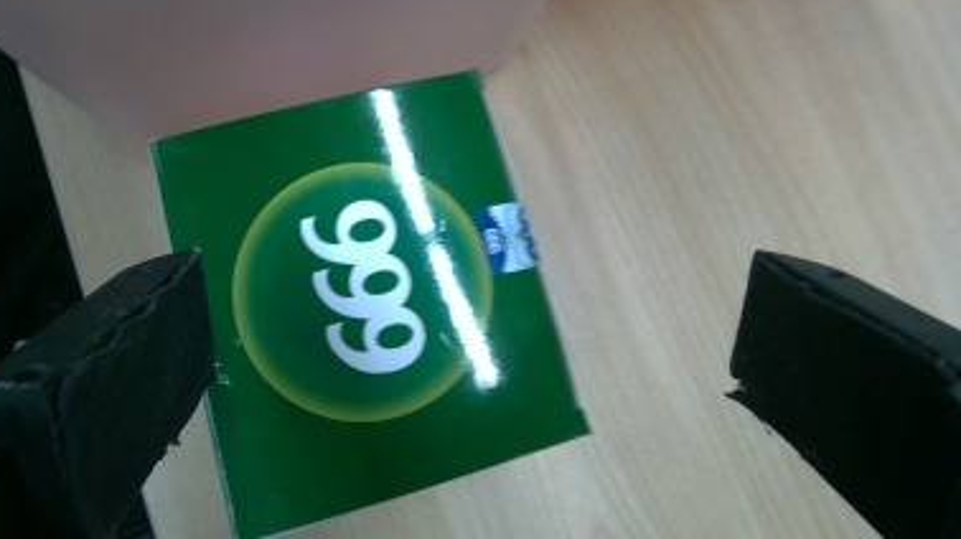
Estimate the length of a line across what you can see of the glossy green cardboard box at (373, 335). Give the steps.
Physical span ≈ 8.5 cm
Opposite edges: (314, 105), (414, 489)
Span in the image = √((414 - 314)² + (489 - 105)²) = 397 px
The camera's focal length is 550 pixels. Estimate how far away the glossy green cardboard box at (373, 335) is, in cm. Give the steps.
Depth = focal length · physical span / span in the image = 550 · 8.5 / 397 = 11.8 cm
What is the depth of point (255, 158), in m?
0.12
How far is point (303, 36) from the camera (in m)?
0.14
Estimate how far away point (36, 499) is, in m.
0.06
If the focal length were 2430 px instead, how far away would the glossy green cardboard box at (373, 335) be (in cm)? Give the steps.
Depth = focal length · physical span / span in the image = 2430 · 8.5 / 397 = 52.0 cm
